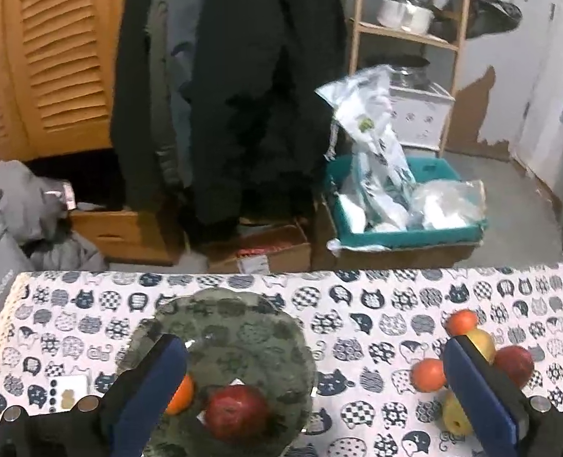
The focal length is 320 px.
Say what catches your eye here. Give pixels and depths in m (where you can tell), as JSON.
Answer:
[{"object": "green glass plate", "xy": [239, 326]}, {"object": "orange", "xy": [182, 395]}, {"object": "small white card", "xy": [69, 393], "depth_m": 0.321}, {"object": "red apple", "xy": [237, 411], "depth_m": 0.283}]

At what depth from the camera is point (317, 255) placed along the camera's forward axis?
0.80 metres

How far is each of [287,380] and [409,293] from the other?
8.88 inches

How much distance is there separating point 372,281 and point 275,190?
0.36 metres

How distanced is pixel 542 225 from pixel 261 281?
1.50 m

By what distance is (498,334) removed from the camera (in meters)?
0.40

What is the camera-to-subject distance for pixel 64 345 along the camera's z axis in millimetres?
378

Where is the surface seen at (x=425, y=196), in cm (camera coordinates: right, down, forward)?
(30.9, -7.2, 63.2)

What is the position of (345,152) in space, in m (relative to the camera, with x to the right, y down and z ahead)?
(0.161, -0.197, 0.784)

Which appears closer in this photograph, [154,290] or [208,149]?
[154,290]

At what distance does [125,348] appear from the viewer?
0.39 metres

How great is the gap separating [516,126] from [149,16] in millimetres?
2005

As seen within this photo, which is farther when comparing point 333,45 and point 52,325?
point 333,45

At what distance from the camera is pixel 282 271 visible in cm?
82.7

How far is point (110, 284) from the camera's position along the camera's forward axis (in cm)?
45.1

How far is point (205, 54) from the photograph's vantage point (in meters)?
0.48

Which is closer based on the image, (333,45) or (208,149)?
(208,149)

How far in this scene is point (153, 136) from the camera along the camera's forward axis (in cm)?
58.4
